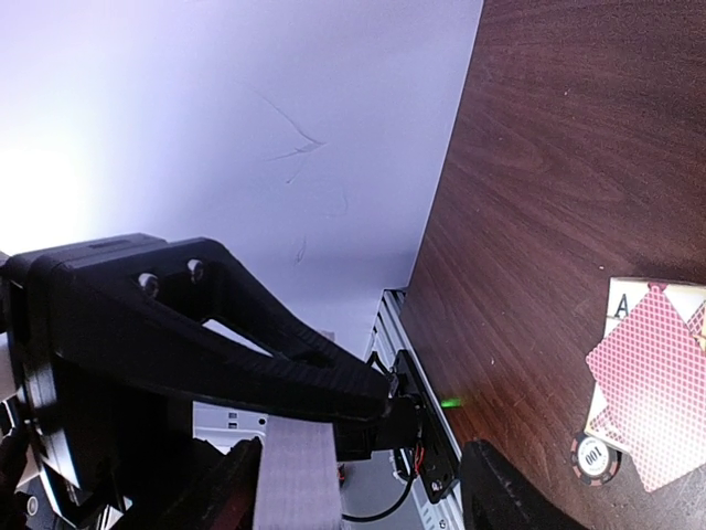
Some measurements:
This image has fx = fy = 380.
| camera range to the surface at (x=83, y=354) | 6.5cm |
| camera range to the surface at (x=299, y=443) | 6.8cm |
| camera range to the surface at (x=542, y=455) | 22.8cm |
| camera range to the surface at (x=370, y=373) | 9.1cm |
| camera range to the surface at (x=161, y=76) | 37.1cm |
| camera range to the surface at (x=330, y=175) | 47.0cm |
